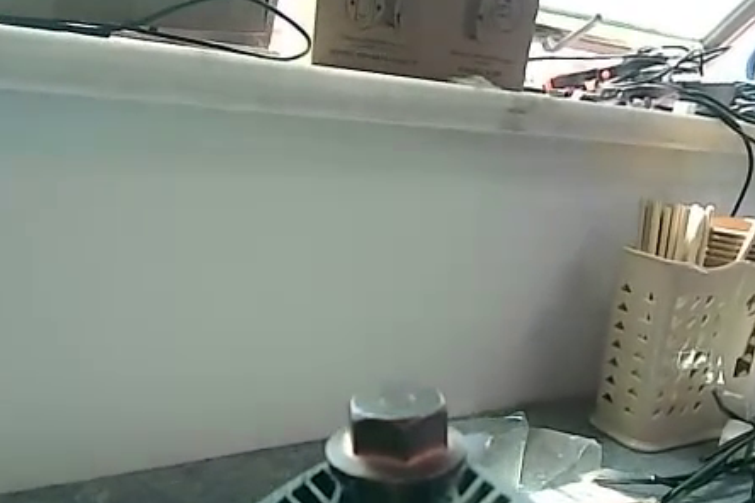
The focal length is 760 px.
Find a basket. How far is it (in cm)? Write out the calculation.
Location: (689, 327)
Edges: (669, 448), (705, 269)
Size in the image = sqrt((705 - 669)**2 + (448 - 269)**2) = 183 px
Physical size ~ 15.1 cm
Distance from the camera = focal length * physical size / size in the image = 760 * 15.1 / 183 = 62.7 cm
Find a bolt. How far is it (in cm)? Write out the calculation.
Location: (398, 425)
Edges: (351, 424), (448, 424)
Size in the image = 448 - 351 = 97 px
Physical size ~ 1.6 cm
Distance from the camera = focal length * physical size / size in the image = 760 * 1.6 / 97 = 12.5 cm
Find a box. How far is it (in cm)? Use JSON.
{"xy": [441, 5], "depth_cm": 54.4}
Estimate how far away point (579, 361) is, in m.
0.715
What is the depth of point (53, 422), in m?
0.474
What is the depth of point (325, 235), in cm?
53.2
